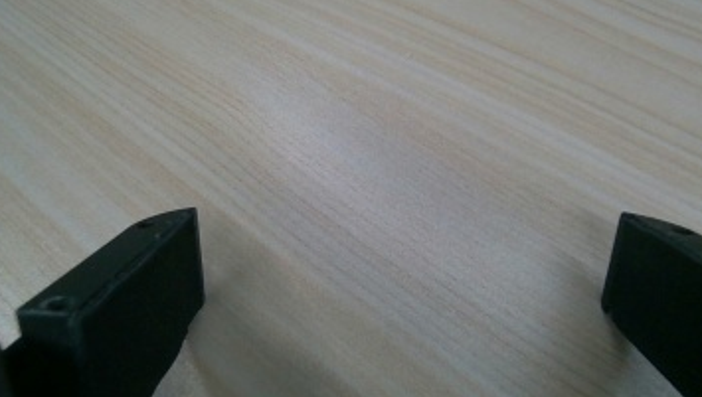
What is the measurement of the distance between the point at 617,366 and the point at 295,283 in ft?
0.245

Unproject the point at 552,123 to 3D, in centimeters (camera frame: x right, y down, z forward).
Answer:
(5.8, -2.2, 12.1)

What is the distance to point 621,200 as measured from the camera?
11.0 centimetres

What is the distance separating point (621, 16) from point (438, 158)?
0.086m

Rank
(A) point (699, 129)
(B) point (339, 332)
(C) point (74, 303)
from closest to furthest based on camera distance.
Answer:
(C) point (74, 303) → (B) point (339, 332) → (A) point (699, 129)

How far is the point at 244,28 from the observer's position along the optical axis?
140 mm

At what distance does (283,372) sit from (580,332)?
2.66 inches

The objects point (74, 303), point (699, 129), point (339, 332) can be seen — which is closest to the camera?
point (74, 303)

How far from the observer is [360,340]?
0.097 m

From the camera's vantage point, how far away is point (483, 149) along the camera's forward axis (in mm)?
118

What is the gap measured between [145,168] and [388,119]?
0.226ft

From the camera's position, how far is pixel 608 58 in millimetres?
132

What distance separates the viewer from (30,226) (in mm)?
111

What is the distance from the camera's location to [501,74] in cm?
13.0

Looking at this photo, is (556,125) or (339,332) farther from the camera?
(556,125)

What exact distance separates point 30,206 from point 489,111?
128 mm

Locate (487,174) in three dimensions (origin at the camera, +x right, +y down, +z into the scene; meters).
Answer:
(0.037, -0.006, 0.115)

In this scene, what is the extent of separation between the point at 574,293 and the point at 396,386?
0.047 m

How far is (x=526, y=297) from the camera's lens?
100 mm

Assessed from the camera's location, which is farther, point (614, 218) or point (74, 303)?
point (614, 218)

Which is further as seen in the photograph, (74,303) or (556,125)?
(556,125)

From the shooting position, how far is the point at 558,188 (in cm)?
11.2

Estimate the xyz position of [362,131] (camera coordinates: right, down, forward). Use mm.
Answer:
(3, -19, 122)
